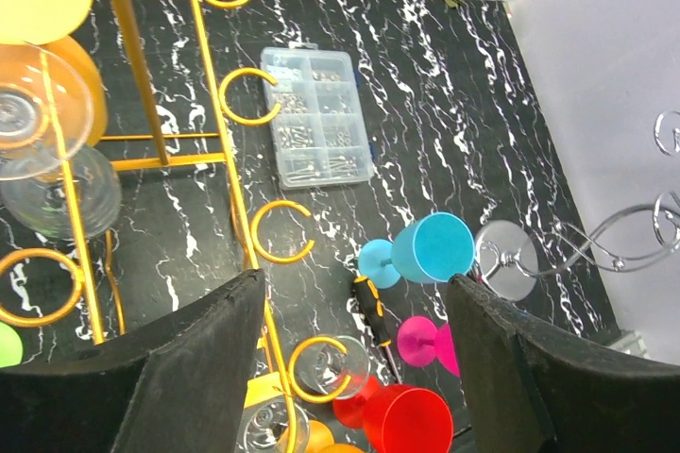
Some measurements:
Query: Which way to the rack at pixel column 271, row 386 from the tool tip, left or right?
Result: From what I can see, left.
Query: from the fingertips, is the screwdriver under 31 inches away
(yes/no)
Result: Yes.
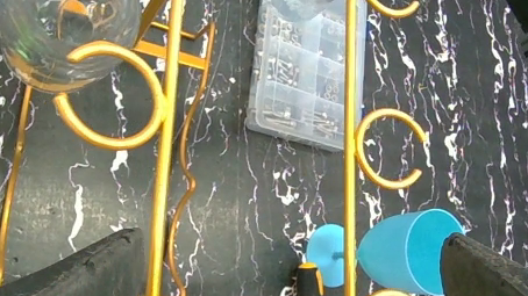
Query: Which way to the screwdriver from the tool tip, left or right?
Result: From what I can see, right.
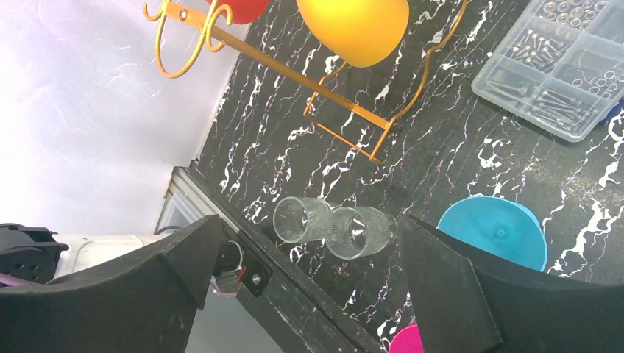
Query: Which way to the gold rack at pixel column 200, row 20 from the tool tip, left or right?
Result: From what I can see, left.
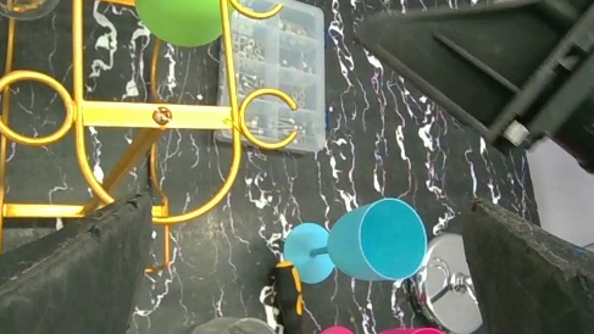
Query: Which way to the gold rack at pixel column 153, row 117 from the tool tip, left or right?
Result: From what I can see, left.
